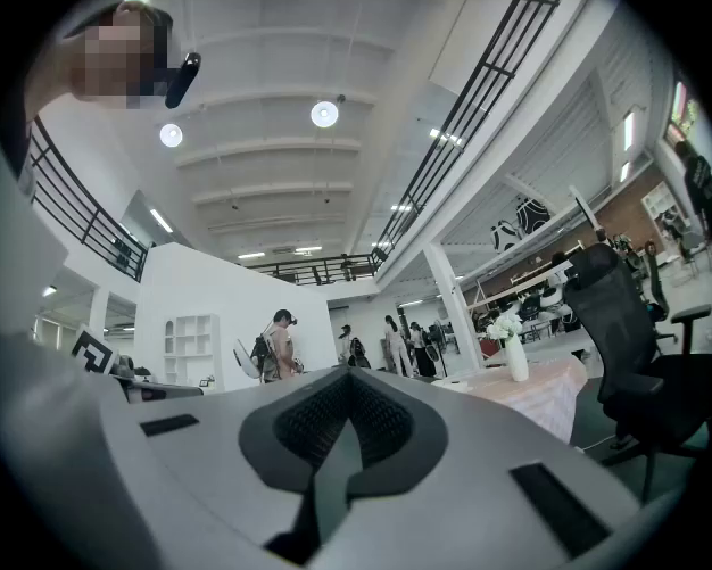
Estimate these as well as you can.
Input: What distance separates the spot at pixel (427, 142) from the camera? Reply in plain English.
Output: 4.4 metres from the camera.
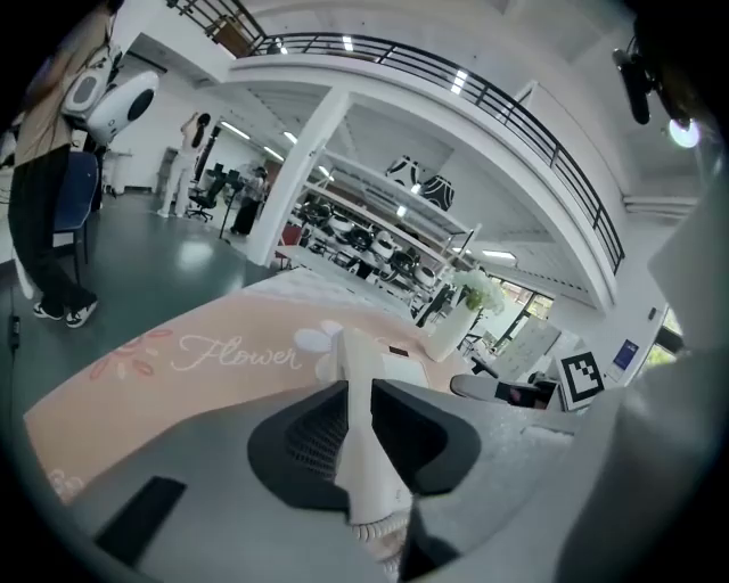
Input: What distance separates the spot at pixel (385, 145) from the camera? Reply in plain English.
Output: 2.5 metres from the camera.
